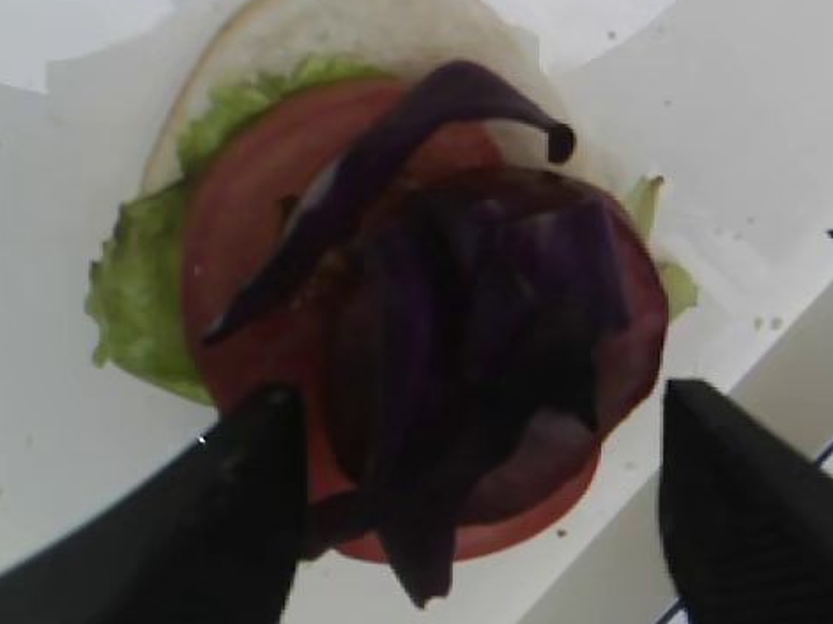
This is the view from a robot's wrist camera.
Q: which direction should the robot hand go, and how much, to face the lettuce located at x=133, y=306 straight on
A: Left: 5.9 cm, up: 0.7 cm.
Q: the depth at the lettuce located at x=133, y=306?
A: 14.6 cm.
